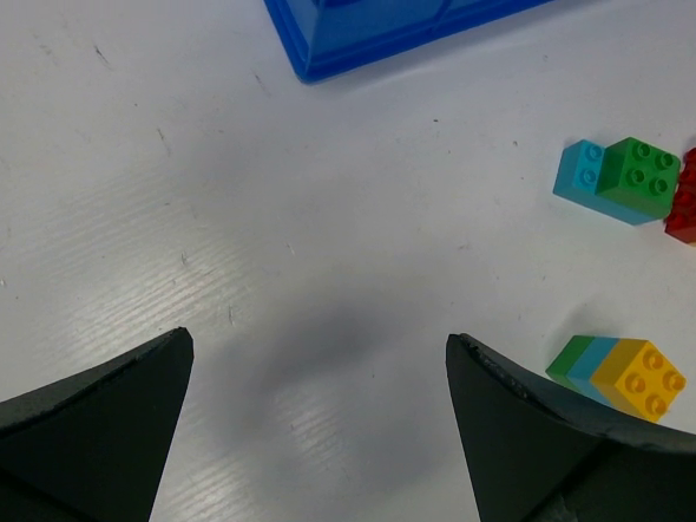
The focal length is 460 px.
Would the left arm have the shorter reach to the green brick at (639, 174), if arms stood at the photo's left and right edges? -> no
Would a sideways shift to the camera's left take the gripper away from or toward the green brick at (639, 174)? -> away from
